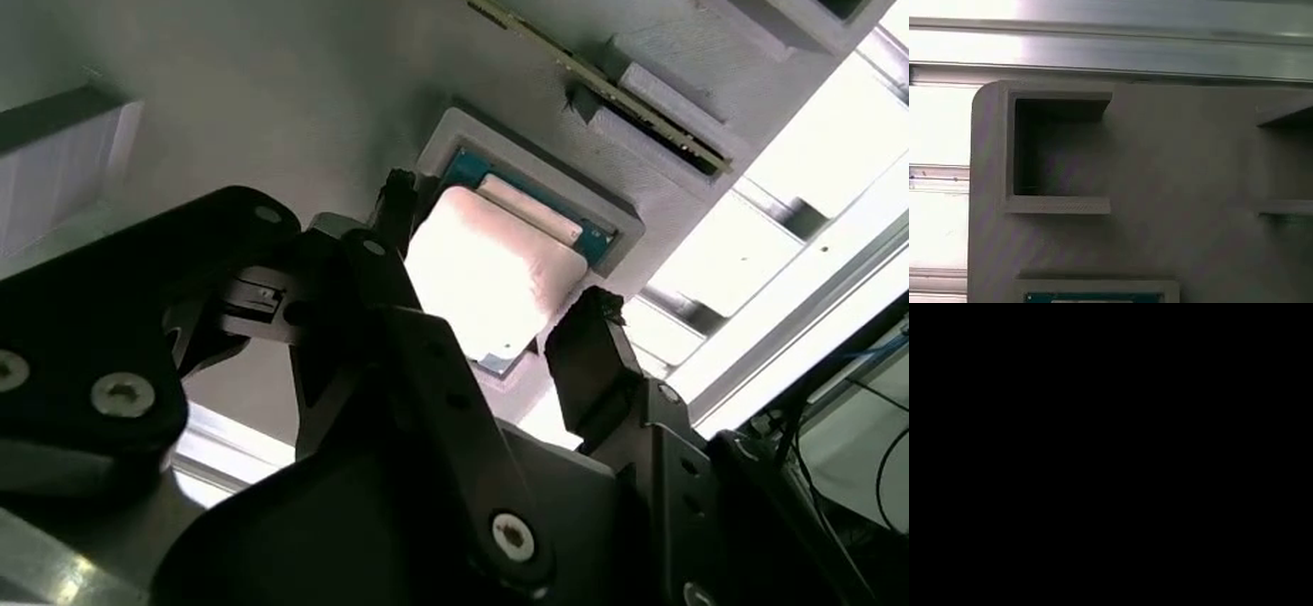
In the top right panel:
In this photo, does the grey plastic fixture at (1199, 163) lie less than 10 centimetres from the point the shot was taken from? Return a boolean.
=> False
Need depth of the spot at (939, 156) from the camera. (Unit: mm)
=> 167 millimetres
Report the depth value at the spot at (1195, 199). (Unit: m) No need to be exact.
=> 0.17 metres
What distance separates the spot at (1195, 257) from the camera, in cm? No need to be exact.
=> 17 centimetres
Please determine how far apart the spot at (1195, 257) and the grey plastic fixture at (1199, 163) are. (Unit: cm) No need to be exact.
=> 4 centimetres
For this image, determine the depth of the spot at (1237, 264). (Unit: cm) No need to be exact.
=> 17 centimetres
